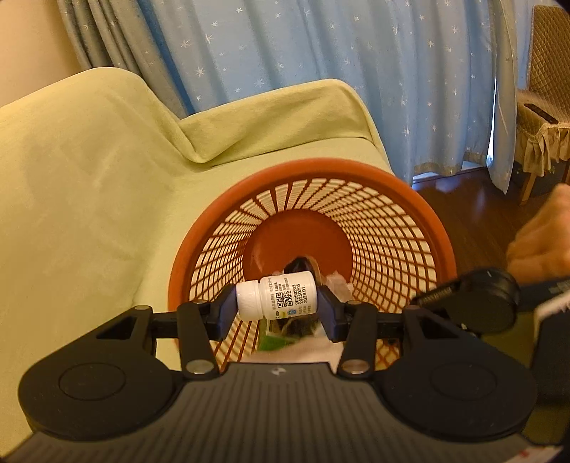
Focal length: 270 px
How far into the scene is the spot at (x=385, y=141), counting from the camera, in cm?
90.6 cm.

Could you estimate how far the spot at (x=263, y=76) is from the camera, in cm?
75.9 cm.

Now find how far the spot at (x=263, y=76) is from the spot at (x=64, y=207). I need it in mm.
691 mm.

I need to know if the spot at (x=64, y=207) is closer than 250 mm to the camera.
No.

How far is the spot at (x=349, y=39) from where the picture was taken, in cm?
68.1 cm.

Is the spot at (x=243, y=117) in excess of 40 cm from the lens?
Yes.

